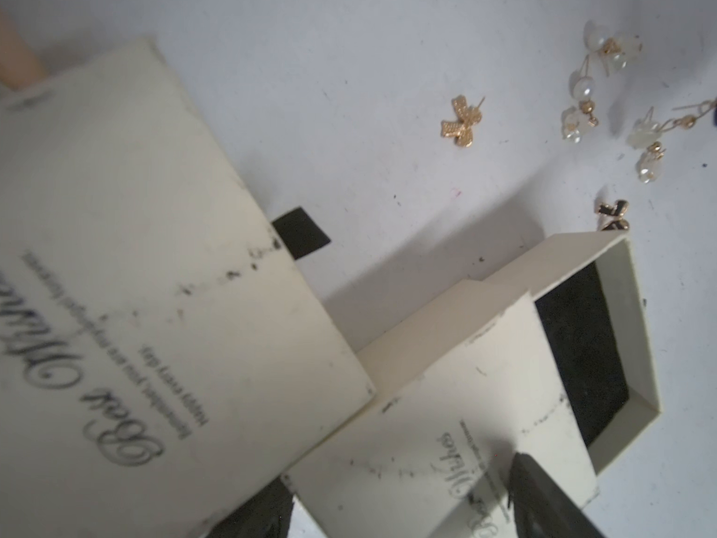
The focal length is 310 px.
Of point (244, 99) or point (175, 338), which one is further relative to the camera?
point (244, 99)

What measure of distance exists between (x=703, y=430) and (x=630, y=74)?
0.209 meters

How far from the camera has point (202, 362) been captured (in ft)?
0.218

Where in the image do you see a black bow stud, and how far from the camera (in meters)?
(612, 216), 0.143 meters

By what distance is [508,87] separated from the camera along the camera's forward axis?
12.1 cm

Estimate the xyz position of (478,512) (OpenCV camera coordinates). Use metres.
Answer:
(0.036, 0.068, 0.091)

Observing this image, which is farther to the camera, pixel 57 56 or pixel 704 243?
pixel 704 243

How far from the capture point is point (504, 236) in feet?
0.416

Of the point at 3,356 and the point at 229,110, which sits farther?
the point at 229,110

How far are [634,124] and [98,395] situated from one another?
0.215 m

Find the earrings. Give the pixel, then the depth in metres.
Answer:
[580, 88], 0.131 metres

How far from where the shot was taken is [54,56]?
0.267 ft

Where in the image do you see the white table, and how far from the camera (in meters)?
[396, 59], 0.107 meters

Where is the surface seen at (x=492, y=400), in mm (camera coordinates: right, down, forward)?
(40, 37, 91)

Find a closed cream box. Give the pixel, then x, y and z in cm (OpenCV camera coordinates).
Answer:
[105, 277], at (-4.7, 0.2, 6.1)

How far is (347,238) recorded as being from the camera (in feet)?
0.354

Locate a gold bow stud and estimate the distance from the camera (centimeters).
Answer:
[461, 127], 11.6 centimeters

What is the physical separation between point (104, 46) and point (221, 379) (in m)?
0.085

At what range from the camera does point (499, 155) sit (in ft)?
0.402

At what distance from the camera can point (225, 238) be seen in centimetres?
6.6

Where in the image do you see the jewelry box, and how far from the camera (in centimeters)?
(435,423), 8.6 centimeters

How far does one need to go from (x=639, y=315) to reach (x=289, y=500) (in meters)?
0.143

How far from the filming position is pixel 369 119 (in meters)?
0.106
